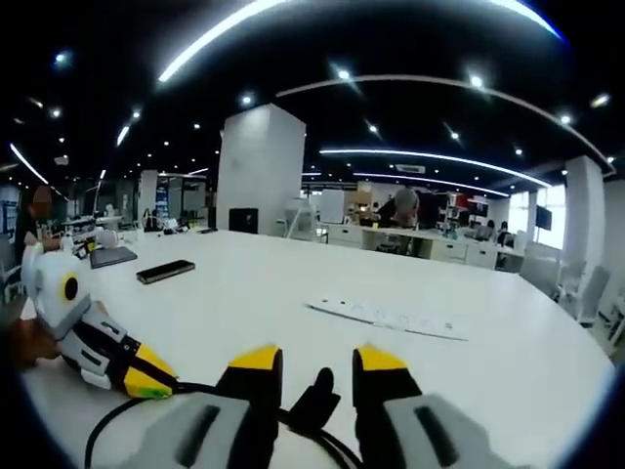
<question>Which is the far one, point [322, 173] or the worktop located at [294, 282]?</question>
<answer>point [322, 173]</answer>
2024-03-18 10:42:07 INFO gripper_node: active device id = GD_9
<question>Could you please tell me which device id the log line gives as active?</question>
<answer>The active device id in the log line is GD_9.</answer>
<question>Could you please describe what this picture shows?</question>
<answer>It is a wide-angle view of an open office with a dark ceiling and bright lights, seen over a white surface with gripper fingers in the foreground.</answer>
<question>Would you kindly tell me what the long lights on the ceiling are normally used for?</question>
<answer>They are normally used to light up the room.</answer>
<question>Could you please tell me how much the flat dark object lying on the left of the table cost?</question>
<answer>Sorry, I can't tell its price from the photo.</answer>
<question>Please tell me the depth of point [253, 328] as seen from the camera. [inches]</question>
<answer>11.1 inches</answer>
